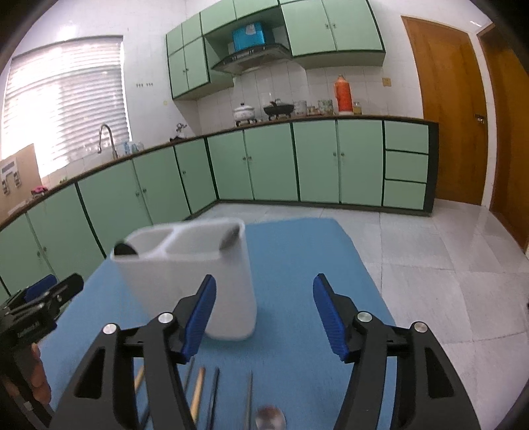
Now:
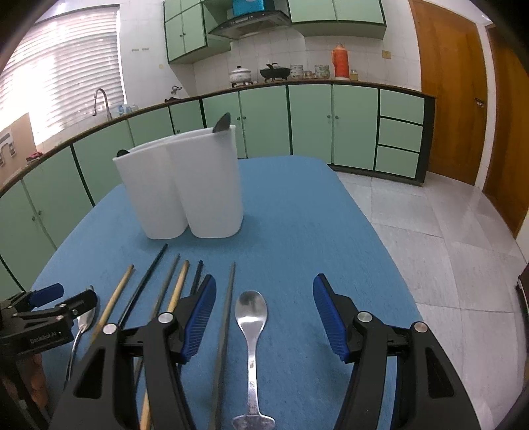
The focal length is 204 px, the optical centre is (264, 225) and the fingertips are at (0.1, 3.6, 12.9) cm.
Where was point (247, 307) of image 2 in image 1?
[266, 420]
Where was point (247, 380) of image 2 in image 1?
out of view
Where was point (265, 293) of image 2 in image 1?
[283, 406]
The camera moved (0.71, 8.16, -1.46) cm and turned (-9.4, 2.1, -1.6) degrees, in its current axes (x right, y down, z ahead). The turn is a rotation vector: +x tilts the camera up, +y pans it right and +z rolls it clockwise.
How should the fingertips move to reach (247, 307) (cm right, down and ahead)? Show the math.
In image 1: (266, 420)
Lens distortion: too large to triangulate
Depth ≈ 15.8 cm
Right of the camera ≈ -1.4 cm
Down from the camera ≈ 6.7 cm
Offset = (right, down, depth) - fingertips = (-1.4, 6.7, 15.8) - (0.1, 3.6, 12.9) = (-1.5, 3.1, 2.9) cm
If I closed now, would that point be between the fingertips? no
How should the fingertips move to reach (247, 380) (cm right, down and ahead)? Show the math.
In image 1: out of view, so can't triangulate
Depth ≈ 11.1 cm
Right of the camera ≈ -1.2 cm
Down from the camera ≈ 10.7 cm
Offset = (right, down, depth) - fingertips = (-1.2, 10.7, 11.1) - (0.1, 3.6, 12.9) = (-1.3, 7.1, -1.8) cm
If I closed now, would that point be between the fingertips? no
